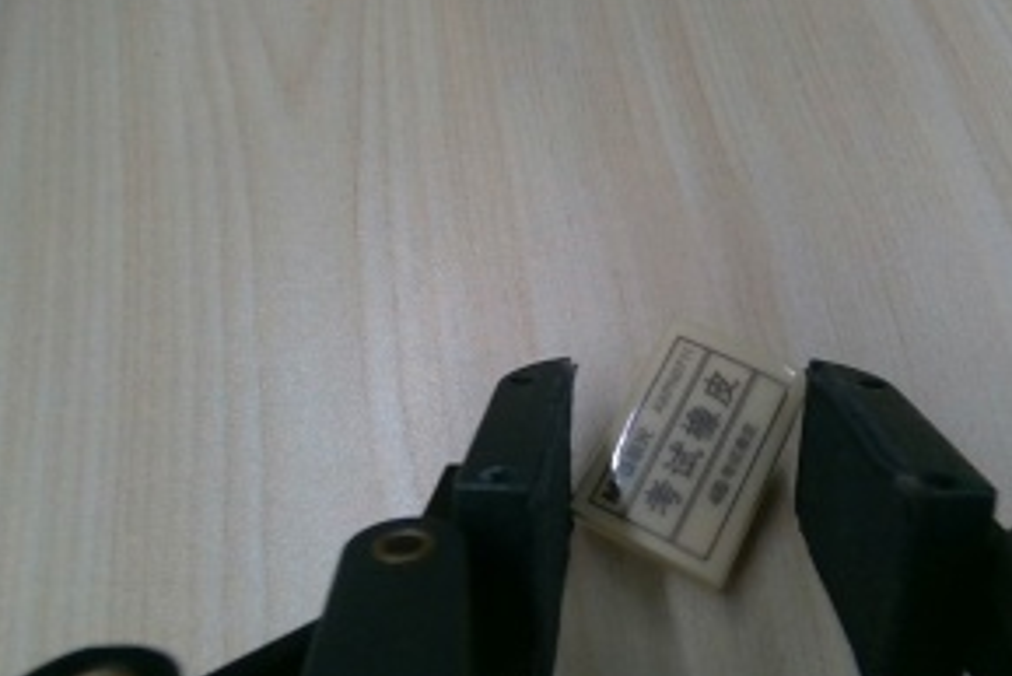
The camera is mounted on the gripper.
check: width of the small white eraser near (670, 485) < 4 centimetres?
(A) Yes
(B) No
A
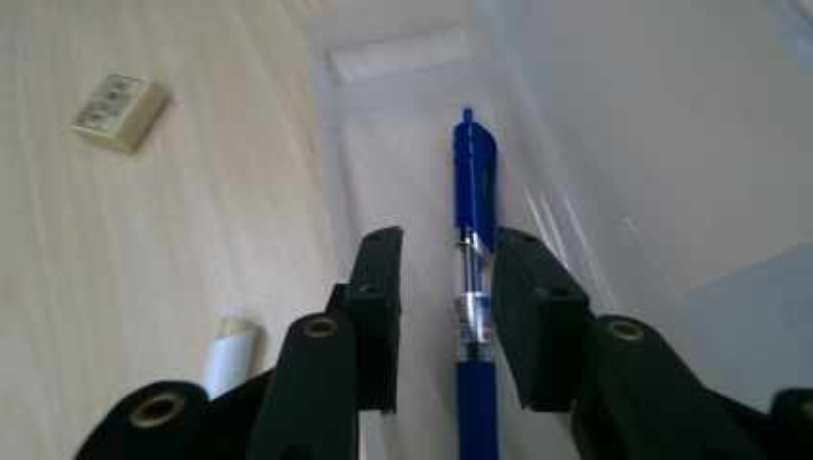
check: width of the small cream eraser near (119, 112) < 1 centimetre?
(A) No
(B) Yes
A
